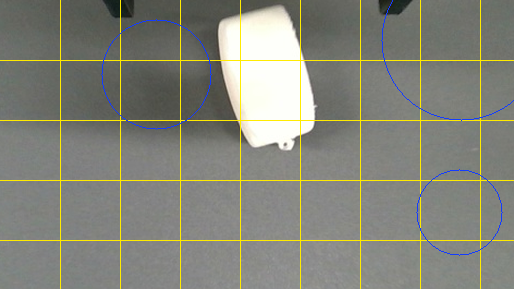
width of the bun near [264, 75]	1.5 in
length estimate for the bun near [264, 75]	2.9 in
